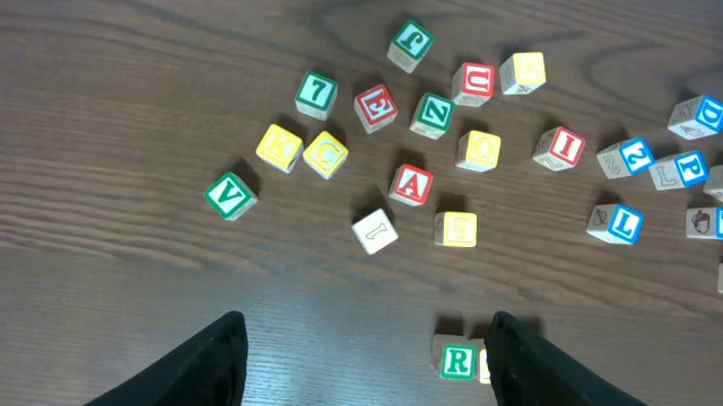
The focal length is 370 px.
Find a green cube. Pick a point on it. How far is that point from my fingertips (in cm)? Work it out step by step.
Where the fingertips would meet: pixel (360, 333), depth ≈ 9.5 cm
Green cube: pixel (229, 196), depth ≈ 31.0 cm
Forward = object depth − fingertip depth = 31.0 − 9.5 = 21.5 cm
Right of the fingertips ≈ -11.2 cm
Down from the fingertips ≈ -3.9 cm
Total distance = √(forward² + right² + down²) = √(21.5² + (-11.2)² + (-3.9)²) = 24.6 cm
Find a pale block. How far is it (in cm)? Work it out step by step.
Pixel: (375, 231)
Edges: (365, 216), (384, 246)
Span in the image = √((384 − 365)² + (246 − 216)²) = 36 px
True span ≈ 3.0 cm
Depth = focal length × true span / span in the image = 370 × 3.0 / 36 = 30.8 cm
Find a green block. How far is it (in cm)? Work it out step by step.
Pixel: (458, 364)
Edges: (456, 379), (459, 344)
Span in the image = √((459 − 456)² + (379 − 344)²) = 35 px
True span ≈ 3.0 cm
Depth = focal length × true span / span in the image = 370 × 3.0 / 35 = 31.7 cm
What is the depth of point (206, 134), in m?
0.341
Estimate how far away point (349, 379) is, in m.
0.338
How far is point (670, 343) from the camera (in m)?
0.370
